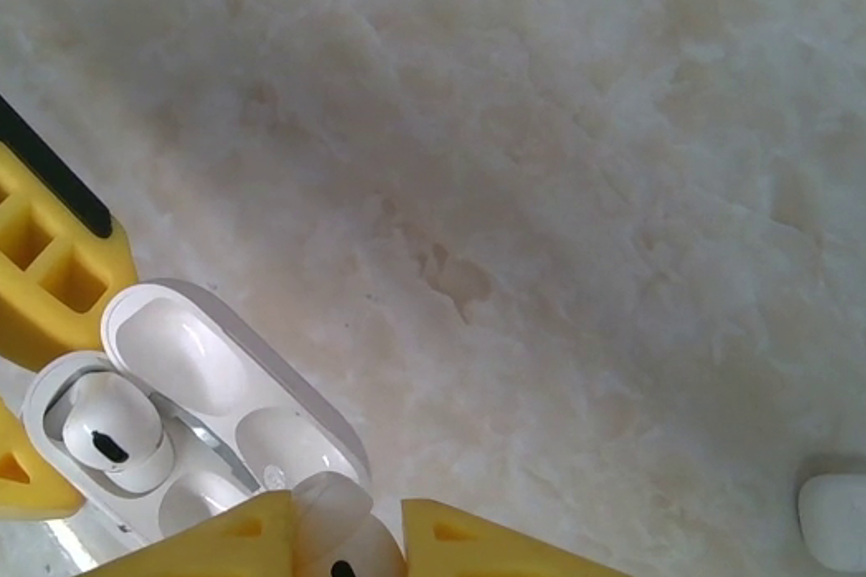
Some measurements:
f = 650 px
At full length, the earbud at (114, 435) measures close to 2.3 centimetres.
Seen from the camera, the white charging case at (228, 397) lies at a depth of 11.7 centimetres.
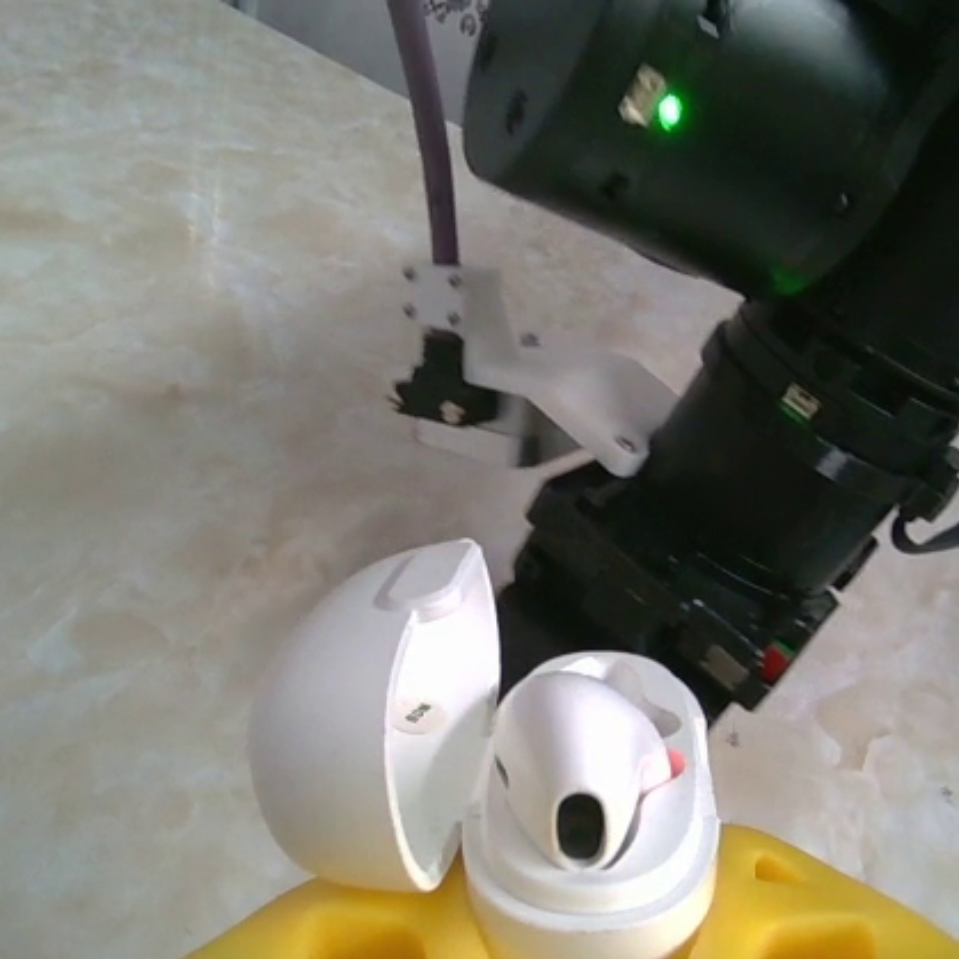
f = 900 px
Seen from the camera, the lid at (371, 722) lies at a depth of 6.3 centimetres.
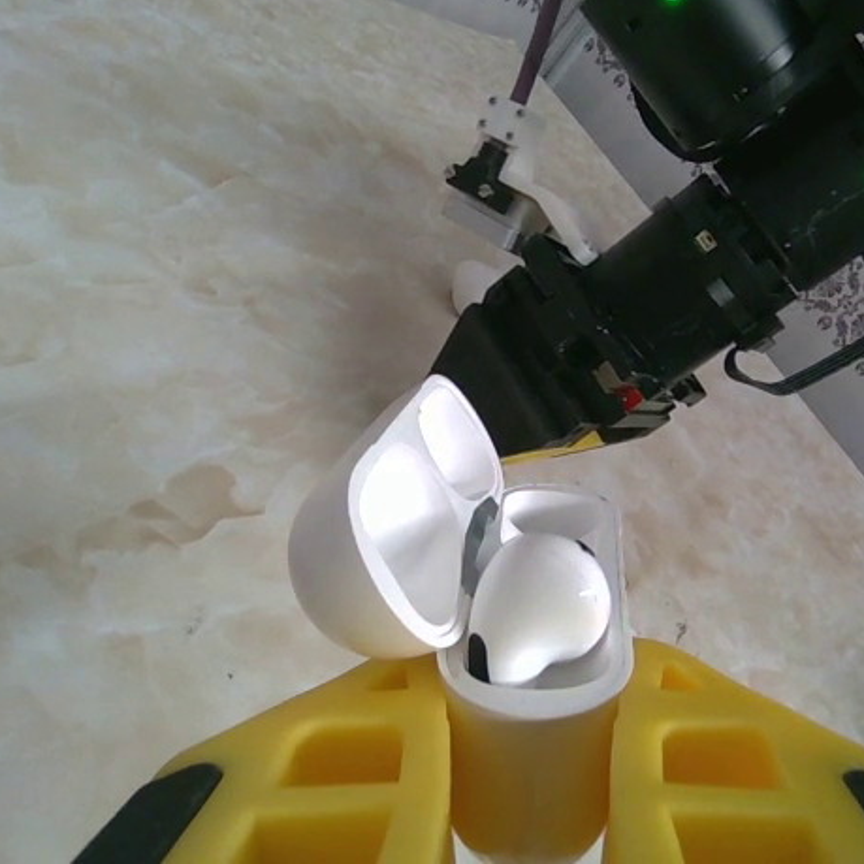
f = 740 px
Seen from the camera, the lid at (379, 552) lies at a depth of 7.2 centimetres.
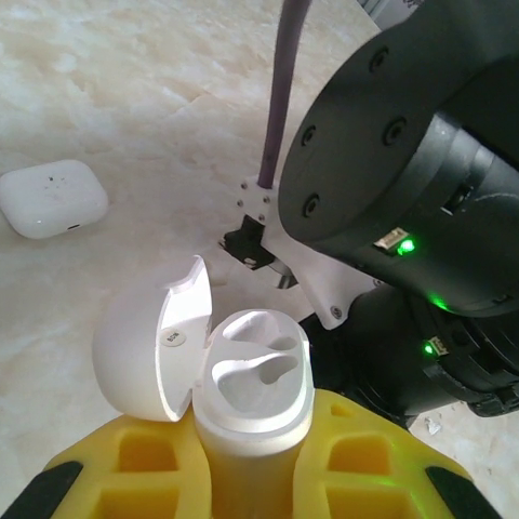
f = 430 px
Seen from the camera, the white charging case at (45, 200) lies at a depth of 24.3 centimetres.
